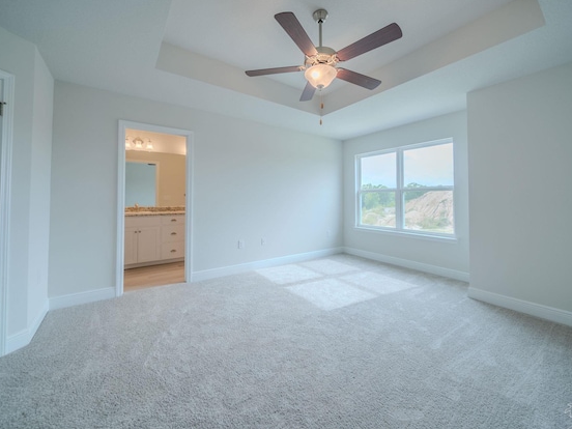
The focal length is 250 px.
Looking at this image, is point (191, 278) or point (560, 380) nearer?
point (560, 380)

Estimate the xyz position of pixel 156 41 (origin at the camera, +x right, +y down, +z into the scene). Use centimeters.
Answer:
(-111, -148, 221)

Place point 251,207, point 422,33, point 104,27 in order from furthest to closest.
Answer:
point 251,207, point 422,33, point 104,27

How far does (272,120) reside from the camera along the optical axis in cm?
414

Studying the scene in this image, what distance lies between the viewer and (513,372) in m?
1.68

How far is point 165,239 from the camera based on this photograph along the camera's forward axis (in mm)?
4661

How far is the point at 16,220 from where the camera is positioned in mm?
2013

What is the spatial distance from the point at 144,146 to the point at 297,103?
3.26 m

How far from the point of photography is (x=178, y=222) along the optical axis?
4818mm

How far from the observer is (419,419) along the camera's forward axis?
4.36 feet

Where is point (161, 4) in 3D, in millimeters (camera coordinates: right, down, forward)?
(-880, -1482, 1819)

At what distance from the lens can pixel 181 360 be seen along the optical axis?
185cm

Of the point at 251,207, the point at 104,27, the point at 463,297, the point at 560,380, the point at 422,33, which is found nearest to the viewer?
the point at 560,380

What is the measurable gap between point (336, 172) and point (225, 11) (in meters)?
3.69

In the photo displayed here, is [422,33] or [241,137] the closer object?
[422,33]

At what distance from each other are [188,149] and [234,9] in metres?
1.91

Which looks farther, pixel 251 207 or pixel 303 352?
pixel 251 207

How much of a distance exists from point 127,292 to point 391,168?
4.54 metres

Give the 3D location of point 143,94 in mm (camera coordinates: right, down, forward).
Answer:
(-1756, -1478, 3182)

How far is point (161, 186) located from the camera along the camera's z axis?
5302 mm

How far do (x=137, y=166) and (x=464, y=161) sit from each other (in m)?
5.71

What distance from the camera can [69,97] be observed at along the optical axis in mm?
2831

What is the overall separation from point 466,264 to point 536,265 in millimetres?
1049
